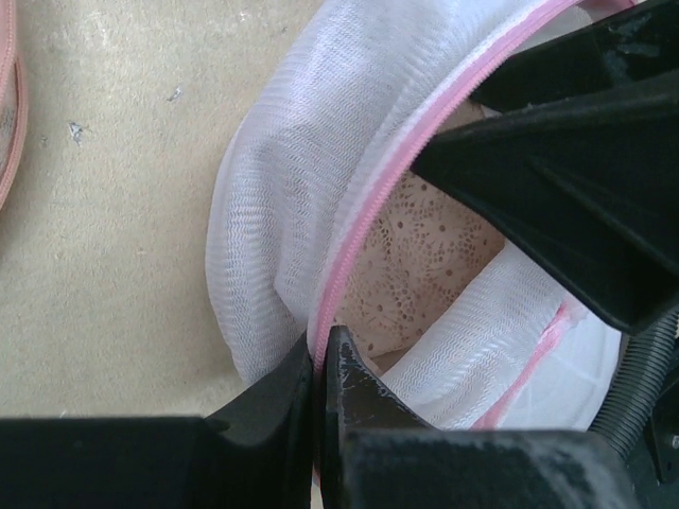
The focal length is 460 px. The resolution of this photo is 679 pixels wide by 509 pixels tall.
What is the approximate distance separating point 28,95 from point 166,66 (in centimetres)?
4.7

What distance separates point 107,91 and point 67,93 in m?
0.01

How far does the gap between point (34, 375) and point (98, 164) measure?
0.08 metres

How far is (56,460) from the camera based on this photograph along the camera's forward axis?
32 millimetres

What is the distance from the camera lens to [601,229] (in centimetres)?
11.8

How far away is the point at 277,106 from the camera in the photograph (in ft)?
0.43

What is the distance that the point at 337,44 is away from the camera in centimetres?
12.9

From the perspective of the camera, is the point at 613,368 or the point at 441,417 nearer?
the point at 441,417

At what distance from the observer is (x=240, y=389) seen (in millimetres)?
191

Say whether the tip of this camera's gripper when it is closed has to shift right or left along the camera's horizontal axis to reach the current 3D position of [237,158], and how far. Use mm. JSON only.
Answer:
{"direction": "left", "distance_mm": 27}

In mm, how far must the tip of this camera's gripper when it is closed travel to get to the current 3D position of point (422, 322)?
66

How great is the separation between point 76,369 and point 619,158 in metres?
0.18

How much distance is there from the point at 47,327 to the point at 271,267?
85mm

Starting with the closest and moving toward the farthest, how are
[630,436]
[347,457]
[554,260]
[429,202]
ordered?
[347,457] < [554,260] < [429,202] < [630,436]

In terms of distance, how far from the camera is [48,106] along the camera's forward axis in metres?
0.16

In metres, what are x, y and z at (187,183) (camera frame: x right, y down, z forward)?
(-0.059, -0.027, 0.179)

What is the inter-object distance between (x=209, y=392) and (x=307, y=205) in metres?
0.10

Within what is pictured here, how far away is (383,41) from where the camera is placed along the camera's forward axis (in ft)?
0.41

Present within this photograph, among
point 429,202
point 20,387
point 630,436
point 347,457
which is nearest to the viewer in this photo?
point 347,457

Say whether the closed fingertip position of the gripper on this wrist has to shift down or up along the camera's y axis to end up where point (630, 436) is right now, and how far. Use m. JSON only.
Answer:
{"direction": "down", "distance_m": 0.083}

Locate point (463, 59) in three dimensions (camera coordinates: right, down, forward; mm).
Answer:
(32, -50, 117)

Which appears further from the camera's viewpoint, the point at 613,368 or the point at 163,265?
the point at 613,368

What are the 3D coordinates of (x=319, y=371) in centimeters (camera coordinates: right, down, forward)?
(-0.5, 2.8, 11.0)

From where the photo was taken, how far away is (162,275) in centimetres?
17.6

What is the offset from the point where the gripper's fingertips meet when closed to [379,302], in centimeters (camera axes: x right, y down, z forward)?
(2.1, -0.6, 4.4)

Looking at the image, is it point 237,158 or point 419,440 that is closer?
point 419,440

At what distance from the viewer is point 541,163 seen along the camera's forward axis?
0.384 ft
